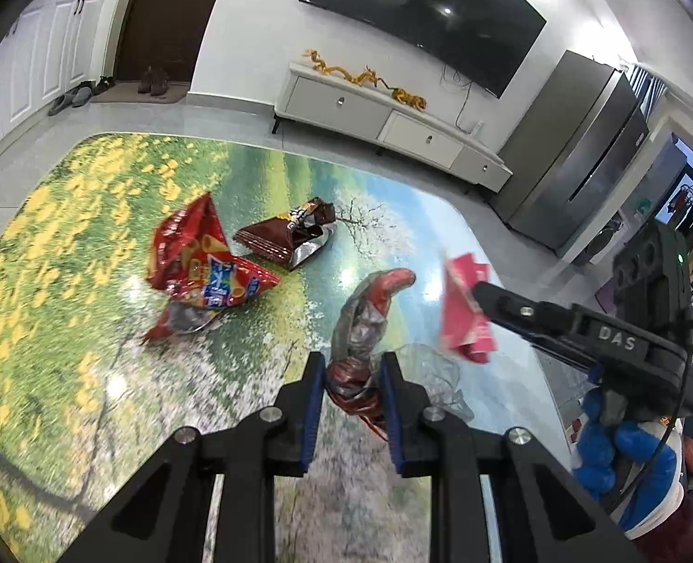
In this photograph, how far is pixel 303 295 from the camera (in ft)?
0.70

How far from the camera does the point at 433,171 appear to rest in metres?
2.15

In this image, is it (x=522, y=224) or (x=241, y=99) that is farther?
(x=522, y=224)

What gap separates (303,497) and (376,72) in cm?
203.6

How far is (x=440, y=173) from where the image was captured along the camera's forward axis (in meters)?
2.21

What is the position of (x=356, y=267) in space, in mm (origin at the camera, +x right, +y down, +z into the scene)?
(9, -12, 257)

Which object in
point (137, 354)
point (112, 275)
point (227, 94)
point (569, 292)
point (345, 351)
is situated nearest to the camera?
point (345, 351)

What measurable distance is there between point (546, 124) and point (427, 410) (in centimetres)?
256.3

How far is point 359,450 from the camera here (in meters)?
0.15

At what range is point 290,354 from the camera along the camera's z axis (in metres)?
0.18

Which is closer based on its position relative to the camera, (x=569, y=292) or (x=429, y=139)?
(x=429, y=139)

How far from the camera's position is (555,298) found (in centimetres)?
167.5

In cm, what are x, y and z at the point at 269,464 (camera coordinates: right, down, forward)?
(-2.0, 4.7, 6.1)

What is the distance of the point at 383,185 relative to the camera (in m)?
0.39

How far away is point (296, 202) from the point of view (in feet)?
0.94

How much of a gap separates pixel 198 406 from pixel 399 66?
2.05 metres

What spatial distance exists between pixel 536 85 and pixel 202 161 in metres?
2.66

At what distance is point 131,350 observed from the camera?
0.13 m

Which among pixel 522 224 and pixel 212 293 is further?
pixel 522 224

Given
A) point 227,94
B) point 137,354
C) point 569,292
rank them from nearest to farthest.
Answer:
point 137,354 < point 227,94 < point 569,292

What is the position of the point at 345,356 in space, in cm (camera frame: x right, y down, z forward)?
(-0.1, 2.9, 10.7)

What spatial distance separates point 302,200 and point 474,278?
0.648 ft

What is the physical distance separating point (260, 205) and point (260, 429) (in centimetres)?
23.4
